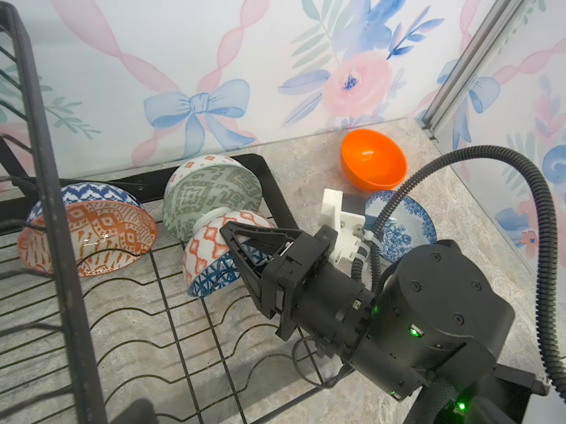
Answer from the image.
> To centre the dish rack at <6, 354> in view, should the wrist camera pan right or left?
left
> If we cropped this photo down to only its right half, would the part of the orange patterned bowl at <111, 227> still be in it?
no
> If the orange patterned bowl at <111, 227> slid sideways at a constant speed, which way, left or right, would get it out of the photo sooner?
left
